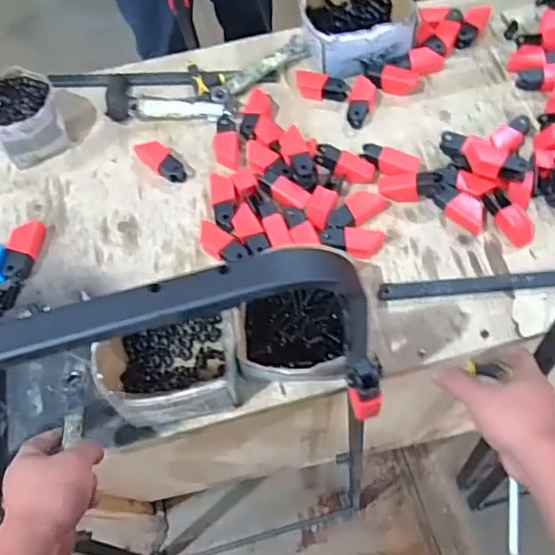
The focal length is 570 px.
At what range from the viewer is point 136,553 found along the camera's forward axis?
1.34 meters

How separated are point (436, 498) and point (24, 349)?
1216mm

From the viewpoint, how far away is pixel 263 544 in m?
1.33

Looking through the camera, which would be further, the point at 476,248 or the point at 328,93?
the point at 328,93

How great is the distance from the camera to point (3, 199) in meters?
0.87

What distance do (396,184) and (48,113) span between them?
52.2 centimetres

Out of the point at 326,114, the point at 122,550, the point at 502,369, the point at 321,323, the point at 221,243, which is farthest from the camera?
the point at 122,550

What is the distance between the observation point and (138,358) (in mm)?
720

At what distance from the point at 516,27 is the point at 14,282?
3.043ft

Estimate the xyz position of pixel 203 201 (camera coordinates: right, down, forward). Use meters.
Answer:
(-0.109, -0.112, 0.841)

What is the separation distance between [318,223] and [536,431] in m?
0.41

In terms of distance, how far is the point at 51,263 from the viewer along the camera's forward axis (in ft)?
2.67

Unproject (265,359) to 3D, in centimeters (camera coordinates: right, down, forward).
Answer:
(-1.4, 9.9, 68.5)

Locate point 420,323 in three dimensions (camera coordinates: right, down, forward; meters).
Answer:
(0.187, 0.061, 0.734)

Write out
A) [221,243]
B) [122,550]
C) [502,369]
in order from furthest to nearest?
[122,550] → [221,243] → [502,369]

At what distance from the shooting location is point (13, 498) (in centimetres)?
50.7

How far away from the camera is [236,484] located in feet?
4.62

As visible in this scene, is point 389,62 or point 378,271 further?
point 389,62

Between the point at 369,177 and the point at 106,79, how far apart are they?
1.570ft

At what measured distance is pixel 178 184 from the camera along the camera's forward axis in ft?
2.83

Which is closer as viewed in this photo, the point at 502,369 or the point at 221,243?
the point at 502,369

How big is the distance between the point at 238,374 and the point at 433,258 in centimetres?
31.1

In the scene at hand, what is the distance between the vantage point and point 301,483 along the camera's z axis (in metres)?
1.41
